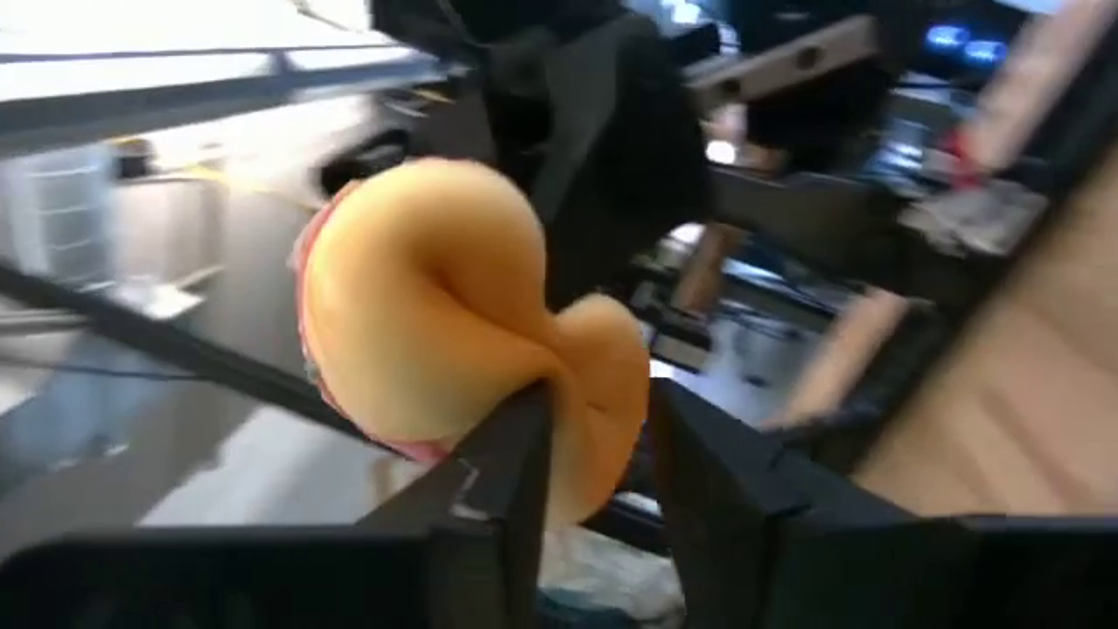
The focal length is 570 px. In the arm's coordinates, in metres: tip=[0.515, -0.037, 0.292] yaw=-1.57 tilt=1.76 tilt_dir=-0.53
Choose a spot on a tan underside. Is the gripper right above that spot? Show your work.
Tan underside: at (472, 324)
Spot straight below the gripper: (610, 408)
Gap right in the picture ≈ 0.005 m (as if seen from straight overhead; perspective puts the point's pixel left of the landing spot)
Gap up in the picture ≈ -0.011 m (as if seen from straight overhead; perspective puts the point's pixel above the landing spot)
Picture right, in the arm's axes = (cos(yaw), sin(yaw)) = (cos(-1.57), sin(-1.57)) = (0.001, -1.000)
Picture up, in the arm's axes = (-sin(yaw), cos(yaw)) = (1.000, 0.001)
Move = gap right × picture right + gap up × picture up = 0.005 × (0.001, -1.000) + (-0.011) × (1.000, 0.001) = (-0.011, -0.005) m
Target = tip + move = (0.515, -0.037) + (-0.011, -0.005) = (0.504, -0.042) m
Length of the move = √((-0.011)² + (-0.005)²) = 0.012 m
Lined up (within 0.02 m)? 0.012 < 0.02, so yes
